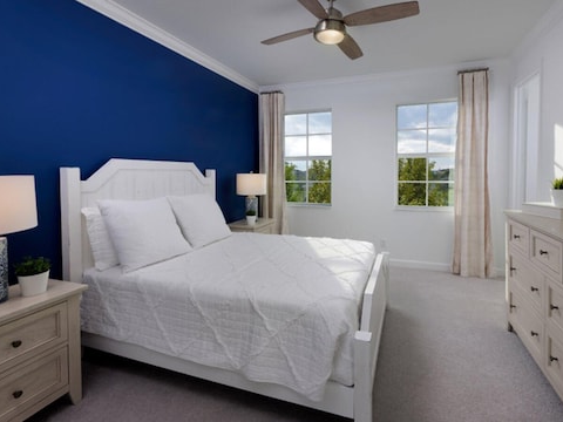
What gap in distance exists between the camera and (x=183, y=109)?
3.47m

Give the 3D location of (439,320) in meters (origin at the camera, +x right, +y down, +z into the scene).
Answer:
(1.35, 0.93, 2.56)

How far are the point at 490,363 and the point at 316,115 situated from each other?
3.73m

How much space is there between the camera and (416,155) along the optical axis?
4.06 metres

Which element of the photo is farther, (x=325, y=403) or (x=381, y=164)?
(x=381, y=164)

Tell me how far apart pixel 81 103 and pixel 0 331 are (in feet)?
5.40

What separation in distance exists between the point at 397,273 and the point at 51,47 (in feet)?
12.7

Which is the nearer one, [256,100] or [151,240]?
[151,240]

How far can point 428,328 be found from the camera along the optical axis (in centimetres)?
243

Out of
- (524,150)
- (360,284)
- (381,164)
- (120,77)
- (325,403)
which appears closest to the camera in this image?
(325,403)

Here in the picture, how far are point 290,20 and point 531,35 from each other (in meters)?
2.32

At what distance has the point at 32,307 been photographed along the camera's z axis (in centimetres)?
165

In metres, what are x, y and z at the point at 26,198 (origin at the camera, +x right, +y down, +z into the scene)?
(-1.20, -0.06, 1.65)

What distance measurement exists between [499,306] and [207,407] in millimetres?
2627

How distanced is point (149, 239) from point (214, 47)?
2.26 metres

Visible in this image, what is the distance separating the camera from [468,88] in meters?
3.56

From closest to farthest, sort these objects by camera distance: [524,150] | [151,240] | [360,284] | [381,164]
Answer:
[360,284] < [151,240] < [524,150] < [381,164]

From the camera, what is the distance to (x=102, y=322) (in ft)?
6.78

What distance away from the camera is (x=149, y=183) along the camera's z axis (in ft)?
9.76

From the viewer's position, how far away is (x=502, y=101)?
351cm

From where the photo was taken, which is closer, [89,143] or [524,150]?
[89,143]

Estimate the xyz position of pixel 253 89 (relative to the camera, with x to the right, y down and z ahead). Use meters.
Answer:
(-0.38, -1.78, 4.72)

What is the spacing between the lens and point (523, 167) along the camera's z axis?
332cm
